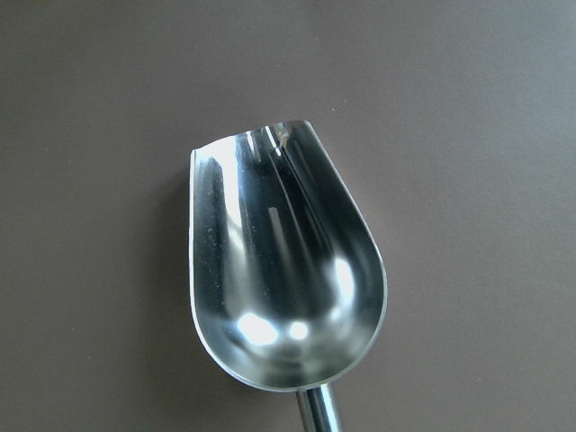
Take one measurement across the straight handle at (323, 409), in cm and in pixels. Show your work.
Physical span ~ 2.1 cm
Edge pixels: (300, 415), (336, 406)
Apparent span = sqrt((336 - 300)**2 + (415 - 406)**2) = 37 px
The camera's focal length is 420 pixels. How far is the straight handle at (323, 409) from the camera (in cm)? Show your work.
Distance from the camera = focal length * physical span / apparent span = 420 * 2.1 / 37 = 23.8 cm
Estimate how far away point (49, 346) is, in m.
0.255
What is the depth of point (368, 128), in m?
0.252
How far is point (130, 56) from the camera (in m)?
0.270
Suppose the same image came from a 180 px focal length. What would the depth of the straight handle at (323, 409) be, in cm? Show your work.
Distance from the camera = focal length * physical span / apparent span = 180 * 2.1 / 37 = 10.2 cm
